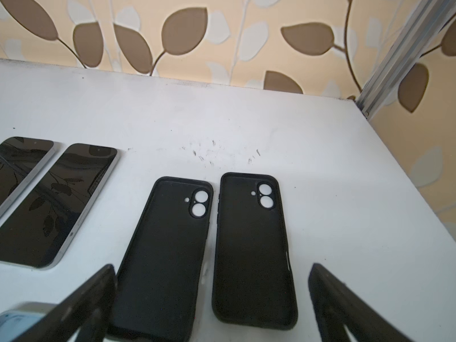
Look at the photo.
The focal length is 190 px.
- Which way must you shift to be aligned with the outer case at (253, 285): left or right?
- Right.
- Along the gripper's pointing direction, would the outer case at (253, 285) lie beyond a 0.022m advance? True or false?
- True.
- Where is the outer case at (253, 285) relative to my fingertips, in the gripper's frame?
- 0.039m to the right, 0.082m down and 0.048m forward.
